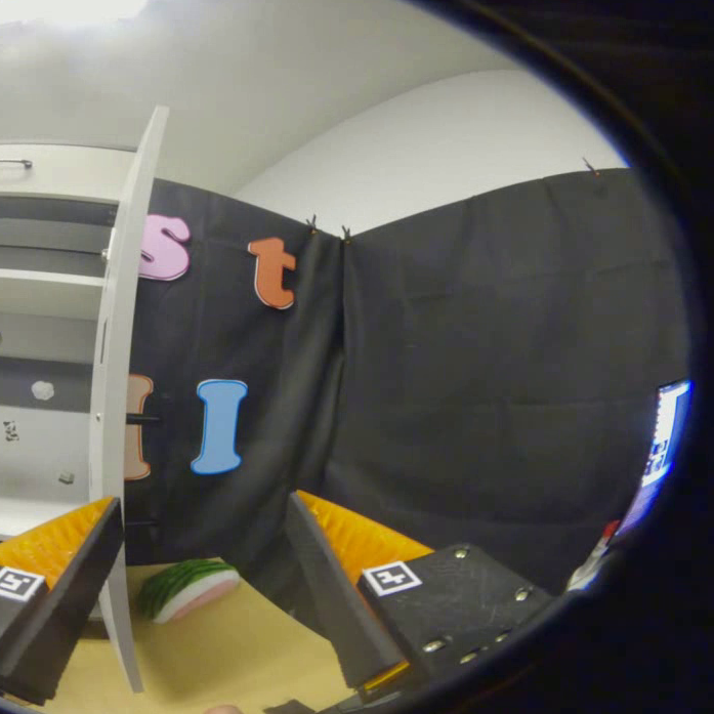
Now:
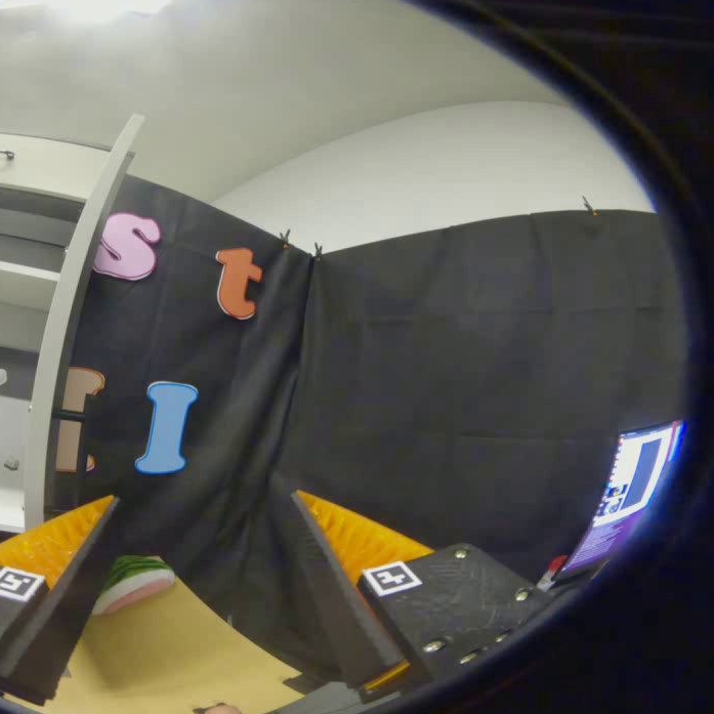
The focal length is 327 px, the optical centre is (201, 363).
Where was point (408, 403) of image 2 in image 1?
[457, 379]
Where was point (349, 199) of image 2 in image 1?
[367, 179]
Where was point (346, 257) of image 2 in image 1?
[375, 237]
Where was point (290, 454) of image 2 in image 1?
[343, 442]
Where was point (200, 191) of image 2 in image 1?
[220, 185]
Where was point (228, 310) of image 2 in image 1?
[268, 301]
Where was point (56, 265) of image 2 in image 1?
[98, 271]
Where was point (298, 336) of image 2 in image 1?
[339, 322]
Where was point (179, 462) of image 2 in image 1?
[235, 460]
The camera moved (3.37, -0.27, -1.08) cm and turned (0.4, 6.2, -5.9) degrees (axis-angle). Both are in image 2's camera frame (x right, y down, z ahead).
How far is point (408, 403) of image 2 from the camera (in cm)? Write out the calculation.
Match in image 1: (457, 379)
Lens distortion: too large to triangulate
Depth by eye ≈ 75.0 cm
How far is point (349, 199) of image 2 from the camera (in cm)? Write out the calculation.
Match in image 1: (367, 179)
Lens distortion: too large to triangulate
Depth by eye ≈ 120.8 cm
